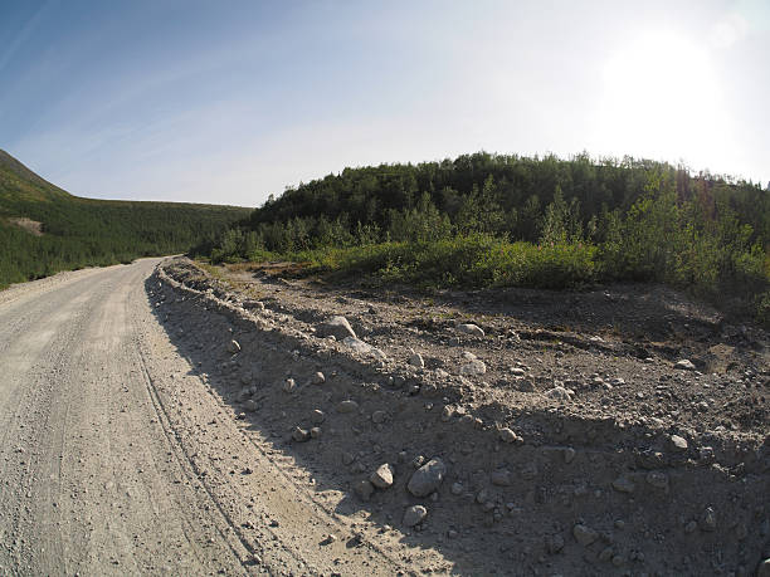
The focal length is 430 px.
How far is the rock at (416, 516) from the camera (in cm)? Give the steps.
Edge pixels: (403, 516), (426, 516)
Physical size ≈ 14.0 cm
Apparent size = 426 - 403 = 23 px
Distance = focal length * physical size / apparent size = 430 * 14.0 / 23 = 261.7 cm
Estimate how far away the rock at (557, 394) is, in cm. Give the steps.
Edge pixels: (545, 393), (572, 397)
Physical size ≈ 22.3 cm
Apparent size = sqrt((572 - 545)^2 + (397 - 393)^2) = 27 px
Distance = focal length * physical size / apparent size = 430 * 22.3 / 27 = 355.1 cm
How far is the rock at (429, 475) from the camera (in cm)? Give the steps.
Edge pixels: (411, 494), (443, 462)
Physical size ≈ 29.7 cm
Apparent size = sqrt((443 - 411)^2 + (494 - 462)^2) = 45 px
Distance = focal length * physical size / apparent size = 430 * 29.7 / 45 = 283.8 cm
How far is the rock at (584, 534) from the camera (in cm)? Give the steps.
Edge pixels: (573, 528), (597, 539)
Physical size ≈ 14.3 cm
Apparent size = sqrt((597 - 573)^2 + (539 - 528)^2) = 26 px
Distance = focal length * physical size / apparent size = 430 * 14.3 / 26 = 236.5 cm
